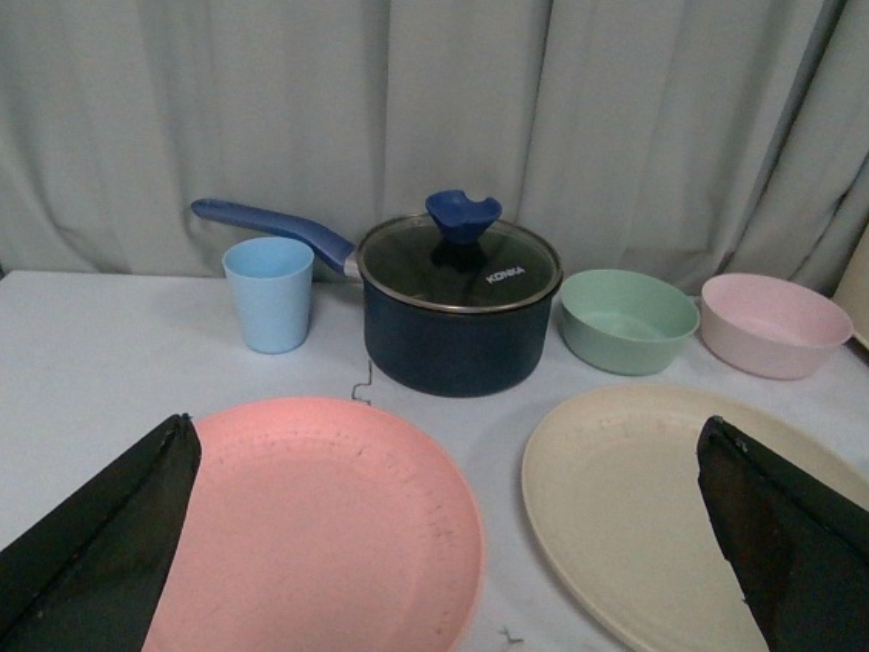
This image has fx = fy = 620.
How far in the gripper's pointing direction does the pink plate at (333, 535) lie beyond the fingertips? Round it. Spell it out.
Eighteen centimetres

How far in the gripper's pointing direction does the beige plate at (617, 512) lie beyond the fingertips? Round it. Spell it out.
Nineteen centimetres

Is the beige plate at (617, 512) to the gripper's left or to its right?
Right

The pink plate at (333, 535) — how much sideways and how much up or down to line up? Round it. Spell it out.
Four centimetres to the left and twenty-six centimetres down

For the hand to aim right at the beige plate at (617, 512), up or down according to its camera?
Down

